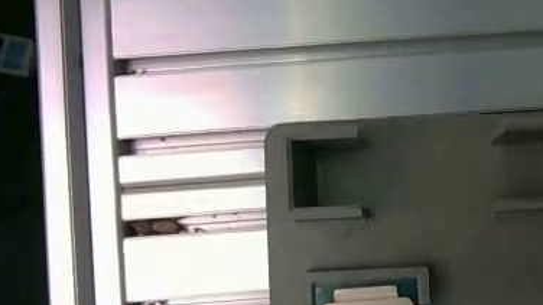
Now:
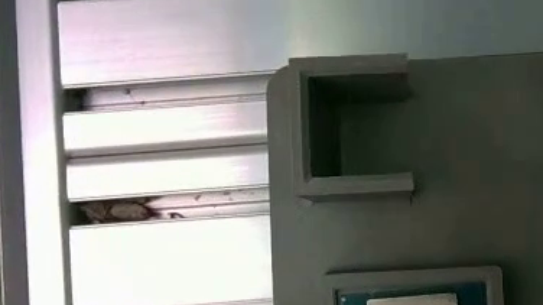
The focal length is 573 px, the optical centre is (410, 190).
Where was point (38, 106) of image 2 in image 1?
[101, 152]
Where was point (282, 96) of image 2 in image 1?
[274, 148]
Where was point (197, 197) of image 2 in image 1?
[214, 216]
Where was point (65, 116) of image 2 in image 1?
[120, 159]
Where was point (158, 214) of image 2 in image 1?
[186, 229]
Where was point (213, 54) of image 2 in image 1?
[225, 113]
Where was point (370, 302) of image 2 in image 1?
[336, 292]
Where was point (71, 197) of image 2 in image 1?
[124, 217]
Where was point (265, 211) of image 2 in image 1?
[263, 227]
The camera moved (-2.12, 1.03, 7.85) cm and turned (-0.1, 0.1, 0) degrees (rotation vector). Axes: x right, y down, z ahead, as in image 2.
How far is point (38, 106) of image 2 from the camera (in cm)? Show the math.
Match in image 1: (101, 152)
Lens distortion: small
Without the rotation = (101, 152) rotated by (0.1, -0.1, 0) degrees = (100, 151)
Shift in x = 100 − 38 = 62 px
Pixels from centre = 100 − 410 = -310 px
Depth = (focal length × move right − pixels from centre × move ahead) / shift = (573 × (-2.12) − (-310) × 7.85) / 62 = (-1214.76 − (-2433.5)) / 62 = 1218.74 / 62 = 19.7 cm
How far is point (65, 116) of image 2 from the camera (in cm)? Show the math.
Match in image 1: (120, 159)
Lens distortion: small
Without the rotation = (120, 159) rotated by (0.1, -0.1, 0) degrees = (119, 158)
Shift in x = 119 − 65 = 54 px
Pixels from centre = 119 − 410 = -291 px
Depth = (focal length × move right − pixels from centre × move ahead) / shift = (573 × (-2.12) − (-291) × 7.85) / 54 = (-1214.76 − (-2284.35)) / 54 = 1069.59 / 54 = 19.8 cm
